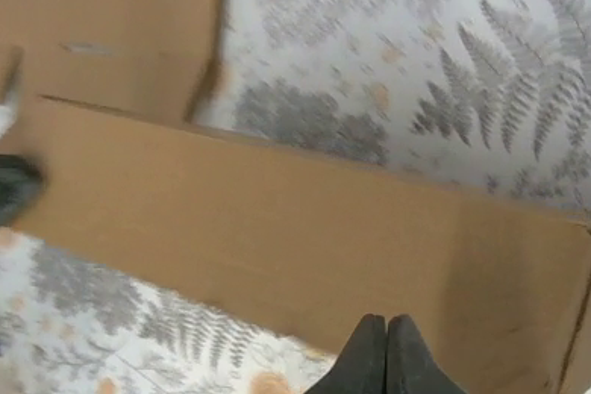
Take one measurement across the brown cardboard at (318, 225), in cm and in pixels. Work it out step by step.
Actual span ~ 6.0 cm
Opposite edges: (293, 335), (334, 160)
Span in the image = sqrt((334 - 293)**2 + (335 - 160)**2) = 180 px
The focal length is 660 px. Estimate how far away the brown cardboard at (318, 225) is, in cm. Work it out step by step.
Depth = focal length * actual span / span in the image = 660 * 6.0 / 180 = 22.0 cm
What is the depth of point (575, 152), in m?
0.365
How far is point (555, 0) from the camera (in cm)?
36.6
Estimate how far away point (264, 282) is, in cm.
21.8
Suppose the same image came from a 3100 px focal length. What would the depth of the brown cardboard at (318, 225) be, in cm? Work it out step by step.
Depth = focal length * actual span / span in the image = 3100 * 6.0 / 180 = 103.3 cm
